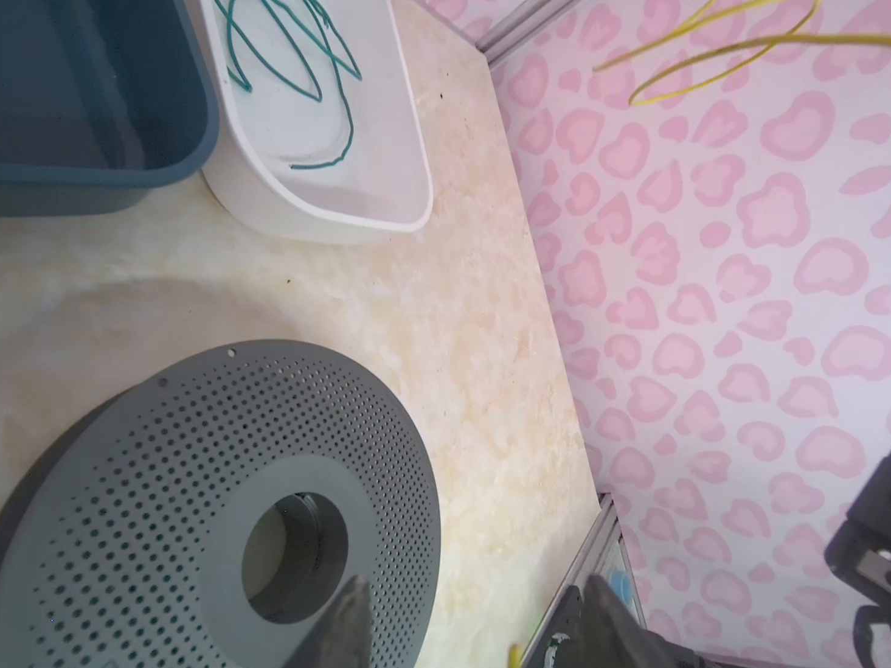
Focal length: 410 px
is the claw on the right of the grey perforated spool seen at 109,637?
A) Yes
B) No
A
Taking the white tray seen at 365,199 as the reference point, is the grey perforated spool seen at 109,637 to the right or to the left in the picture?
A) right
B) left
B
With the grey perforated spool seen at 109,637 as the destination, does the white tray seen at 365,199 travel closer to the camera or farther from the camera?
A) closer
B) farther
A
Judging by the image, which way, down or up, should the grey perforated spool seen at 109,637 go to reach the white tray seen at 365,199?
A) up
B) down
A
